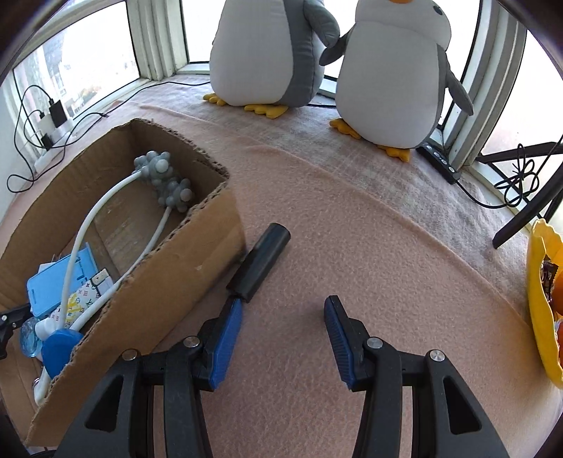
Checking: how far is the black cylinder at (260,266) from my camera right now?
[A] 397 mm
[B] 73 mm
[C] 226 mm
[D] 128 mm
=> D
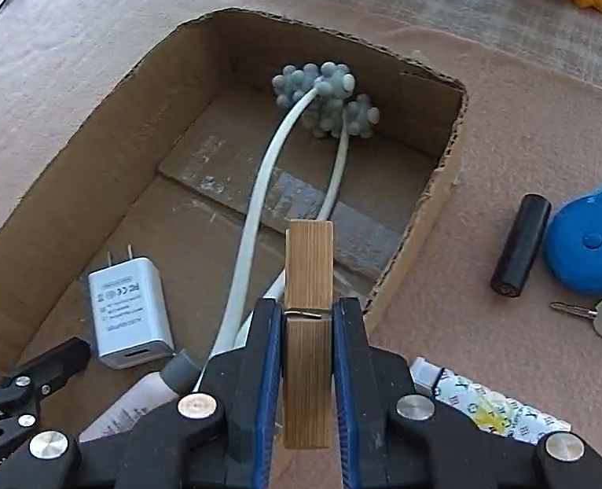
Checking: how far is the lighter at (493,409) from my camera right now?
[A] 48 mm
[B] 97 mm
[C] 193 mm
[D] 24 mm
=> C
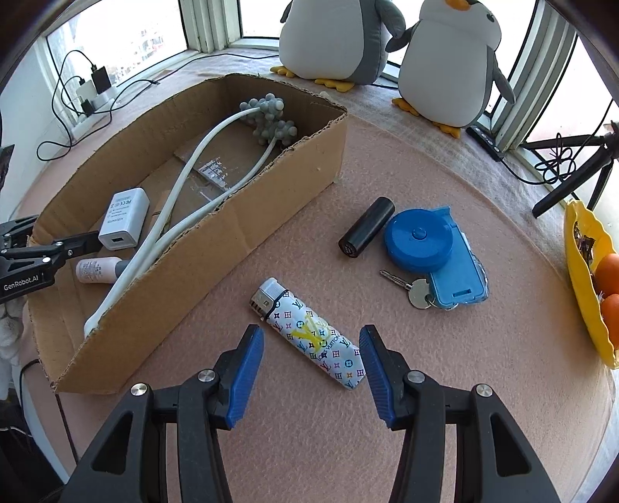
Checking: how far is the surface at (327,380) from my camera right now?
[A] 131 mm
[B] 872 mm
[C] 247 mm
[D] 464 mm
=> A
